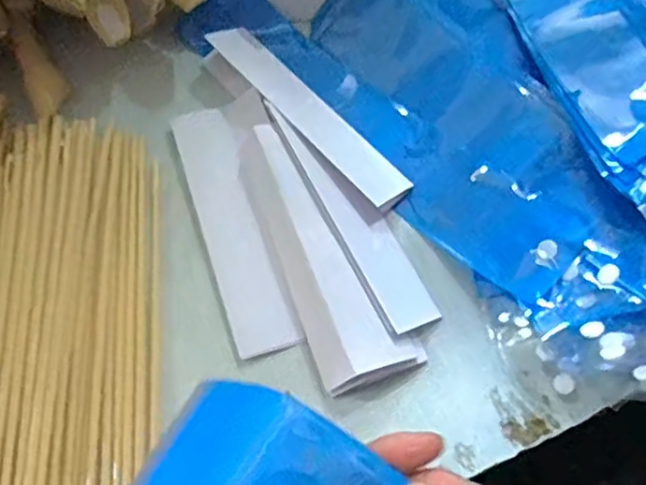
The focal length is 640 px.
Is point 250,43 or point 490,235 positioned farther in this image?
point 250,43

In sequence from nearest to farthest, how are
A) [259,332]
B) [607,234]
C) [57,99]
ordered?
[607,234], [259,332], [57,99]

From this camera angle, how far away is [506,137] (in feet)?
1.431

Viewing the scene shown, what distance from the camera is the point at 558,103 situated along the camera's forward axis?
0.424m

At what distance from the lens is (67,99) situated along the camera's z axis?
471mm

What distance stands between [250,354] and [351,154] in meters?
0.155

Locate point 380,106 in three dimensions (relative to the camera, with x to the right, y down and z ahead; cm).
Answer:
(4.3, -10.2, 47.5)

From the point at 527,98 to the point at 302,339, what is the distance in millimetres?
222

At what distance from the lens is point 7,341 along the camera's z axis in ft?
1.331

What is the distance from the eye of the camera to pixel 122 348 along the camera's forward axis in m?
0.412

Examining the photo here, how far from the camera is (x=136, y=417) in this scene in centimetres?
39.7

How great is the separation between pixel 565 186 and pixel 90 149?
327 millimetres

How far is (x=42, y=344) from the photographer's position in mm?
408

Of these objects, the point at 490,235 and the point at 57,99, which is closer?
the point at 490,235

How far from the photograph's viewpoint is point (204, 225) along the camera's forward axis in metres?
0.445

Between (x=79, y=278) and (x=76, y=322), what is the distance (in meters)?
0.030

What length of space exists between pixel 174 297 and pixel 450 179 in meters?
0.206

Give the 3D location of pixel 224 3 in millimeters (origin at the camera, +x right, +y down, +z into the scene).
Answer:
(-78, -188, 500)

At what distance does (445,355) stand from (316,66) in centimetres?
24.1

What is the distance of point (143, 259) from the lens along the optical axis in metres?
0.436

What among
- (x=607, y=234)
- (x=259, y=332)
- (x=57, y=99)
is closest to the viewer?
(x=607, y=234)

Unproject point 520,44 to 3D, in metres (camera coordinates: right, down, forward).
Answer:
(0.138, -0.139, 0.446)

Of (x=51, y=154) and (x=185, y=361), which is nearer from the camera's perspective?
(x=185, y=361)
